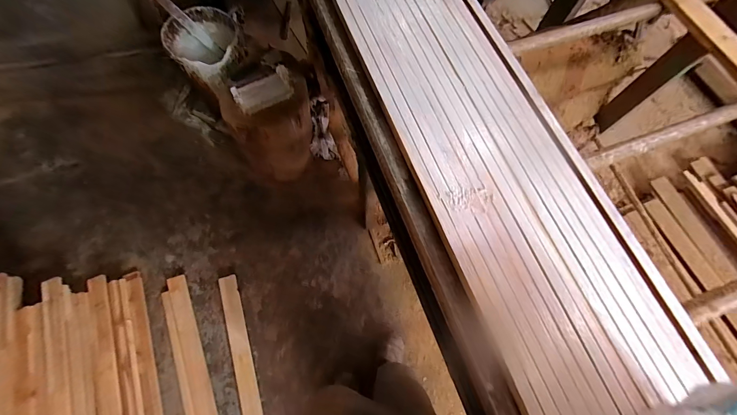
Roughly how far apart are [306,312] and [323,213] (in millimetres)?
422

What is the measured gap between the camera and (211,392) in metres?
1.166

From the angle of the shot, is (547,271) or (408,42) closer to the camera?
(547,271)

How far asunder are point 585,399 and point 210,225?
54.01 inches

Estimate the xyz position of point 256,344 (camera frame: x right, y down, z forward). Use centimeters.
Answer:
(-43.2, 52.6, 121.3)

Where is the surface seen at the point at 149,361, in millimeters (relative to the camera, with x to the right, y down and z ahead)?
(-818, 576, 1175)

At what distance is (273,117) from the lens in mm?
1155

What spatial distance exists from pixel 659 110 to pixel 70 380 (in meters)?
2.889

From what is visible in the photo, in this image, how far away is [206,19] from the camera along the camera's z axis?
1.304 metres

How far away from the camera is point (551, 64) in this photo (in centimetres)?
102.1

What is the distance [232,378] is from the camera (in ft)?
3.822

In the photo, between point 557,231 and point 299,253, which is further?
point 299,253

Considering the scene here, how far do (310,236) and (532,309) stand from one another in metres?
1.057

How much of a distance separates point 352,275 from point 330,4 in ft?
3.168

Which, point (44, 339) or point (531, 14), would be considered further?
point (531, 14)

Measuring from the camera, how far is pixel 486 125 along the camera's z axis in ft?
1.820

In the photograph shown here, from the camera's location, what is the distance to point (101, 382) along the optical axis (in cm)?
113.7

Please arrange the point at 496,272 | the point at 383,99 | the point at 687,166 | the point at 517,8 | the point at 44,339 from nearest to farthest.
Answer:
the point at 496,272 → the point at 383,99 → the point at 44,339 → the point at 687,166 → the point at 517,8

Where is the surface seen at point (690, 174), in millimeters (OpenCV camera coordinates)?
(1551, -160, 1513)

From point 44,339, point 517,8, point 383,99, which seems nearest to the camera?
point 383,99

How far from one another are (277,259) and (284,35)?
1.346 m

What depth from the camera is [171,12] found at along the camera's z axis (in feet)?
4.045

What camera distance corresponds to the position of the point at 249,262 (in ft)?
4.367
